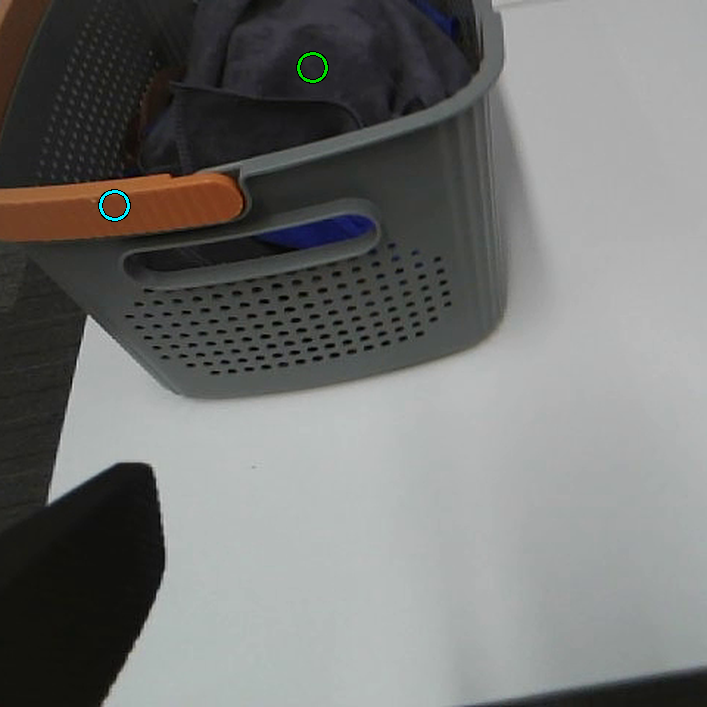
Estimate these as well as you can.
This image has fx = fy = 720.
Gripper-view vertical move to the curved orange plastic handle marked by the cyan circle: Up.
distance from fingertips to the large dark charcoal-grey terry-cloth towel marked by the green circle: 43.1 centimetres.
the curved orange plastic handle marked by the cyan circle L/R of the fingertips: Left.
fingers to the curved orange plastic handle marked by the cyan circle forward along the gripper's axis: 19.3 centimetres.
